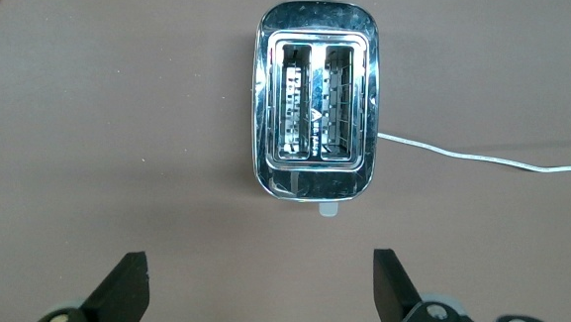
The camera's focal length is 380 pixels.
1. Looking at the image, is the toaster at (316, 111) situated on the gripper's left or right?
right
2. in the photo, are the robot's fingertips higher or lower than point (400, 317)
higher
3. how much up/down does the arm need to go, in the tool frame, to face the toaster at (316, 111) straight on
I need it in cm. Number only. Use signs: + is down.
-3.1
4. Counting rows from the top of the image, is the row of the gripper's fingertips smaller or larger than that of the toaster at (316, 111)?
larger
